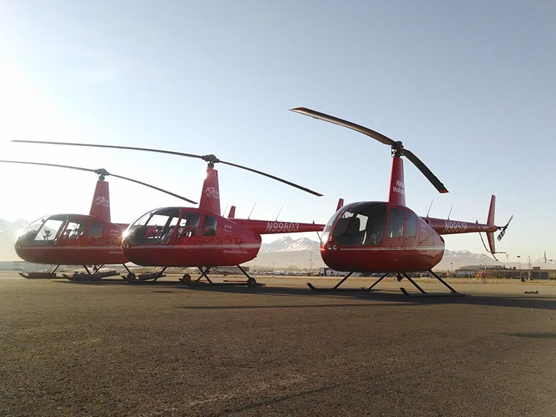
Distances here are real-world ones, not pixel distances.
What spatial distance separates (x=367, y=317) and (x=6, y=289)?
11.9 meters

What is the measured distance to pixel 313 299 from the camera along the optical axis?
42.8ft

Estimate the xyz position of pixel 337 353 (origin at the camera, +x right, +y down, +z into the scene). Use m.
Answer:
(0.71, 1.74, 5.00)

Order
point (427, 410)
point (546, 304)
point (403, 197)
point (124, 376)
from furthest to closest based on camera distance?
point (403, 197) → point (546, 304) → point (124, 376) → point (427, 410)

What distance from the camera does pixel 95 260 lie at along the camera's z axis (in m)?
23.7

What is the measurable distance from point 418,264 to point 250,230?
8.82m

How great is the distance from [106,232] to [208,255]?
26.4ft

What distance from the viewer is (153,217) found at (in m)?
18.9

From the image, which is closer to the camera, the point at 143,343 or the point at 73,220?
the point at 143,343

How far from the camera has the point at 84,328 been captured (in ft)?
20.1

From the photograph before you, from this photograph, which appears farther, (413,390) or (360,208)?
(360,208)

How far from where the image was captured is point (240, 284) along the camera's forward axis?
21.5 meters

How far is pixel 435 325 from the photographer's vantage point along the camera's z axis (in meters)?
7.73

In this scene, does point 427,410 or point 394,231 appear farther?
point 394,231

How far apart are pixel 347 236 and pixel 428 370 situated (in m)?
11.2

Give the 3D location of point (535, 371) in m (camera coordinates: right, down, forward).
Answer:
(2.72, 1.73, 4.49)

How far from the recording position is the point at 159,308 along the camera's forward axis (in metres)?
9.10

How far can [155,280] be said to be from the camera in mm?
25586

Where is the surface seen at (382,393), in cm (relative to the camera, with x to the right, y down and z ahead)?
(87, 155, 350)

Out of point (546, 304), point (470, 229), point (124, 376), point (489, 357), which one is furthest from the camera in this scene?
point (470, 229)

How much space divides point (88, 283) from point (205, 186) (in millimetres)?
8052

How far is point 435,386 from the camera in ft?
12.4

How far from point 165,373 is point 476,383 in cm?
290
